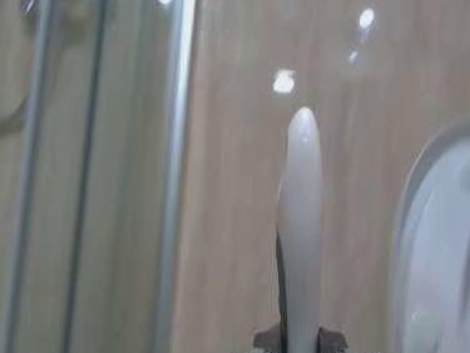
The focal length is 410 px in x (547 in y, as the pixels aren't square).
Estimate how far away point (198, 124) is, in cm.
97.8
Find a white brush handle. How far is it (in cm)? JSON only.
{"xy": [300, 189], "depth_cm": 17.3}
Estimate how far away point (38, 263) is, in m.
0.496
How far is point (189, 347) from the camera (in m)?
0.924
